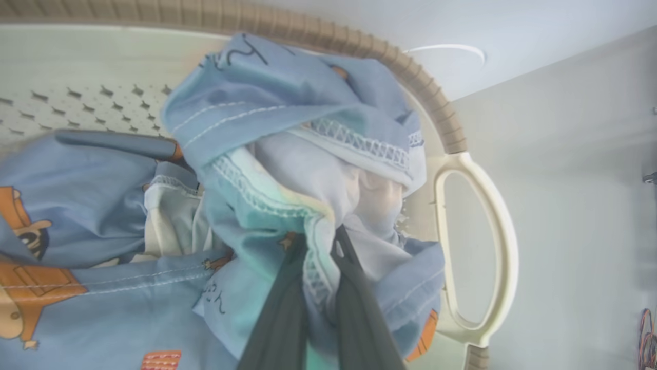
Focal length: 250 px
> Estimate the distance between the camera and the spot at pixel (105, 146).
Maybe 16.2 centimetres.
> Please report the distance between the lens and the spot at pixel (80, 245).
It's 14.6 centimetres away.
> How far does the camera sit from the spot at pixel (139, 267)?
Its depth is about 15.0 centimetres.
> Which is further into the scene, the spot at pixel (131, 314) or the spot at pixel (80, 38)?
The farther one is the spot at pixel (131, 314).
